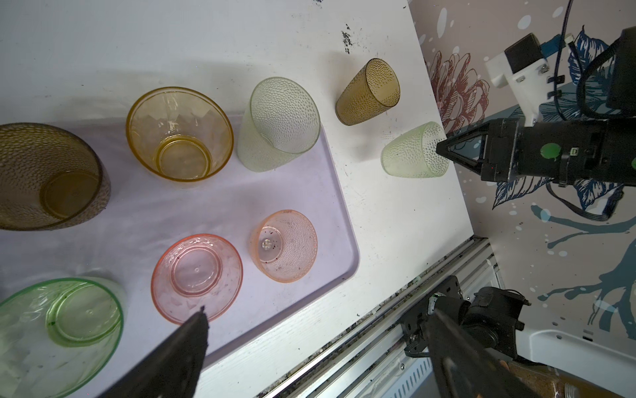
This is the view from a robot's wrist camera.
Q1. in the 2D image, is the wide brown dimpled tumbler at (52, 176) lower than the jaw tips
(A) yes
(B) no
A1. (B) no

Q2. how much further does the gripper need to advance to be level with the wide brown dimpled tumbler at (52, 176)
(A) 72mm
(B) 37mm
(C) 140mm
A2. (C) 140mm

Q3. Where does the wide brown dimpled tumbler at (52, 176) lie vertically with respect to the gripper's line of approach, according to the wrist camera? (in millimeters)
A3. up: 6mm

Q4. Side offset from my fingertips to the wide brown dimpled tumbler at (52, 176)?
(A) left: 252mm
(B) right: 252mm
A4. (A) left: 252mm

